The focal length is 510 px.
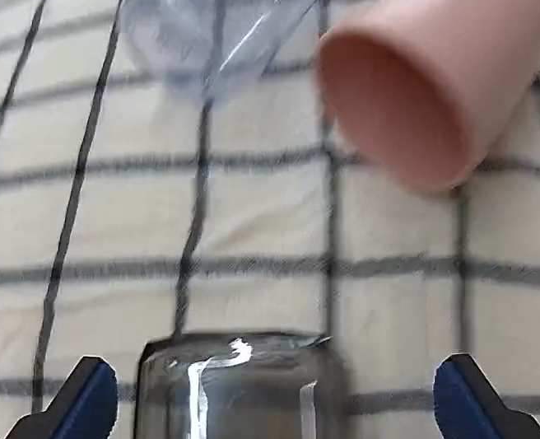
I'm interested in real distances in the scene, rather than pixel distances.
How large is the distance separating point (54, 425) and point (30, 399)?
0.394ft

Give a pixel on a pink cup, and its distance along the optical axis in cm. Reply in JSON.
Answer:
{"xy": [433, 68], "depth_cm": 14.6}

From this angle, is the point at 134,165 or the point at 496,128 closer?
the point at 496,128

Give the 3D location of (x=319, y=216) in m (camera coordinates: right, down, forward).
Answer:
(0.020, -0.001, 0.203)

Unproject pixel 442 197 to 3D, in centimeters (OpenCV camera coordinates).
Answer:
(7.1, -0.9, 20.1)

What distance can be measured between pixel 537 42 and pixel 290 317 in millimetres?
149

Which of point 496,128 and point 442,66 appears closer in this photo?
point 442,66

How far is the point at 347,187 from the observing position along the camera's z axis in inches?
8.15

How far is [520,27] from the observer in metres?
0.169

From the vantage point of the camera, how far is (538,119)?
0.211m

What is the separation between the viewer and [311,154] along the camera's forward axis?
0.216 metres

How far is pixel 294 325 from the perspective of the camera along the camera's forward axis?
186 mm

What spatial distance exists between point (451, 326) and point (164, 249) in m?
0.118

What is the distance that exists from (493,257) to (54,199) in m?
0.194

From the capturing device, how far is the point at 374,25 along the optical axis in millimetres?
155

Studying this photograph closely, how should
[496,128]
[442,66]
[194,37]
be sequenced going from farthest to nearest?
[194,37] > [496,128] > [442,66]

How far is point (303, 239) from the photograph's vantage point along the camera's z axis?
0.656ft

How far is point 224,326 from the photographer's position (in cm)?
18.9
